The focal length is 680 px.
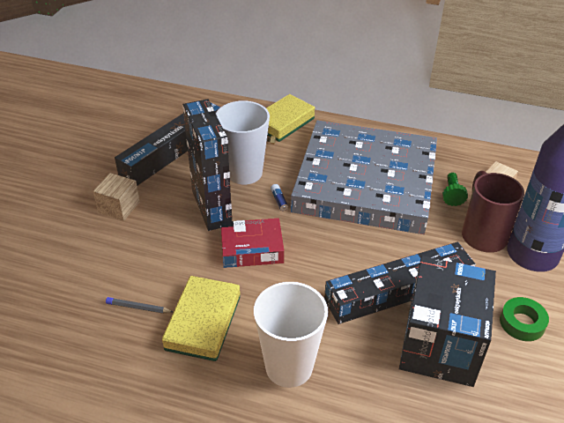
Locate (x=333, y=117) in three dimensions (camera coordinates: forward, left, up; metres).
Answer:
(1.241, -0.094, 0.172)

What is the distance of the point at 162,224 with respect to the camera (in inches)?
40.80

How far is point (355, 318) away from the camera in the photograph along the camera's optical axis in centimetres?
90.7

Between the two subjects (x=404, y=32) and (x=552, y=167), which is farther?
(x=404, y=32)

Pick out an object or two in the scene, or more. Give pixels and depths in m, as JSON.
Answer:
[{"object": "cup", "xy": [245, 143], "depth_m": 1.033}, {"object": "battery", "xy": [279, 197], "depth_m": 1.061}]

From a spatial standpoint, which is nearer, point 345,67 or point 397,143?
point 397,143

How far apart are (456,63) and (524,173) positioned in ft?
5.489

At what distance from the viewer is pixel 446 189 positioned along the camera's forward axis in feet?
3.462

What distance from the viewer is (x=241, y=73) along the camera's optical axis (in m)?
2.869

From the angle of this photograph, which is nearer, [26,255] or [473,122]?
[26,255]

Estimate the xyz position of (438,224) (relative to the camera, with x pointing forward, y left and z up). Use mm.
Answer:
(1042, -241, -20)

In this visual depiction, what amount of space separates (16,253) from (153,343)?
0.892 feet

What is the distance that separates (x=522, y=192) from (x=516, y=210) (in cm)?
2.7

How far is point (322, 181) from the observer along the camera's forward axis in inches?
41.56

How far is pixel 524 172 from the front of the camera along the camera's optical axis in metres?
1.133

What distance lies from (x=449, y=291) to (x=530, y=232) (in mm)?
196

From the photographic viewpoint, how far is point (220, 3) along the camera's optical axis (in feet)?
10.925

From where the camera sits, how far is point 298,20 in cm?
320.8
